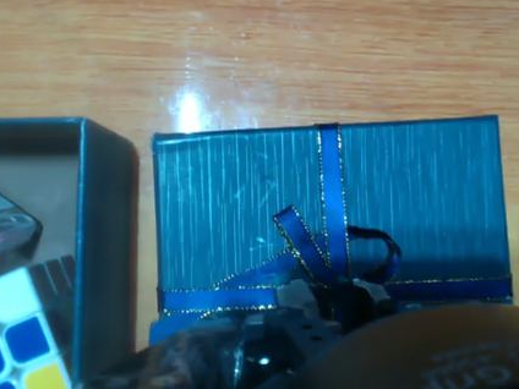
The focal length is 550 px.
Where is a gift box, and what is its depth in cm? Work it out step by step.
Position in the image: (271, 193)
Edges: (157, 237), (504, 211)
Span in the image = √((504 - 157)² + (237 - 211)²) = 348 px
True span ≈ 14.9 cm
Distance from the camera = focal length × true span / span in the image = 550 × 14.9 / 348 = 23.5 cm
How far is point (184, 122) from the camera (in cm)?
27.7
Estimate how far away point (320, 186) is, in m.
0.239
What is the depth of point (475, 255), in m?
0.235
